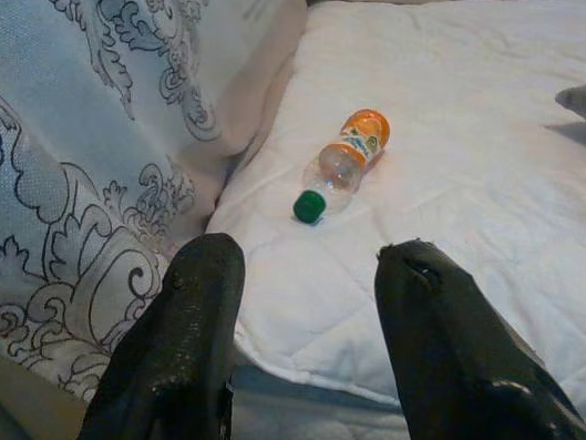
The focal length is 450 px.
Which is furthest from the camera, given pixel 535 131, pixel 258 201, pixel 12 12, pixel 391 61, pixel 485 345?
pixel 391 61

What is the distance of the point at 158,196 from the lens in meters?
0.376

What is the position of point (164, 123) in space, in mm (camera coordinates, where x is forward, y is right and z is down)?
(398, -114, -85)

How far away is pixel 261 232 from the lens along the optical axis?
0.471 metres

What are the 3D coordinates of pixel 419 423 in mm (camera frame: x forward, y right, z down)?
(75, 21, 34)

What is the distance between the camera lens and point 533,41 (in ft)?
2.965

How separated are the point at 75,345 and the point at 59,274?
0.046 meters

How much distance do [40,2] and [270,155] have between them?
35.4 centimetres

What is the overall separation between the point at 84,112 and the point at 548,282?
15.92 inches

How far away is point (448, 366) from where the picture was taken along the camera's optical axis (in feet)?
0.218

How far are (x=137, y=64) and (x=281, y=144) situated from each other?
0.914ft

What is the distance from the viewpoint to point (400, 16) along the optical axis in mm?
1045

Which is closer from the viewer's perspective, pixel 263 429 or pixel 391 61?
pixel 263 429

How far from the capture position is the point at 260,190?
52.9 centimetres

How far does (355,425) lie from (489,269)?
188mm

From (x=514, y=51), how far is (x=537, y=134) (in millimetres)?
336

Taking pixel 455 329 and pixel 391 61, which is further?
pixel 391 61

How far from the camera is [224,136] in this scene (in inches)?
21.05

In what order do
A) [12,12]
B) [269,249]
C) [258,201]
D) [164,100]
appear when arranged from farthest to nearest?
1. [258,201]
2. [269,249]
3. [164,100]
4. [12,12]

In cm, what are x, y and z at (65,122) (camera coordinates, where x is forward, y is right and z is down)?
(26.9, -13.8, -5.9)

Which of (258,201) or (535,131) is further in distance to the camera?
(535,131)

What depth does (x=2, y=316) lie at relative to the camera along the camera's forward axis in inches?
8.73

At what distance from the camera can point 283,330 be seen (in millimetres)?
390
